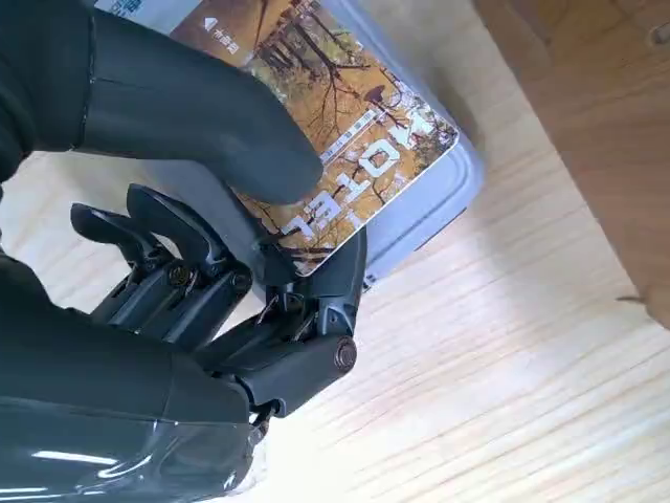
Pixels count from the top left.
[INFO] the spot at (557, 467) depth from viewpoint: 0.201 m
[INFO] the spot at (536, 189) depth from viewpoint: 0.181 m
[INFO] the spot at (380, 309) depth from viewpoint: 0.189 m
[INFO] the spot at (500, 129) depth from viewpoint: 0.178 m
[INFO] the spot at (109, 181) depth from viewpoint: 0.179 m
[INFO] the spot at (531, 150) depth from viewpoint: 0.180 m
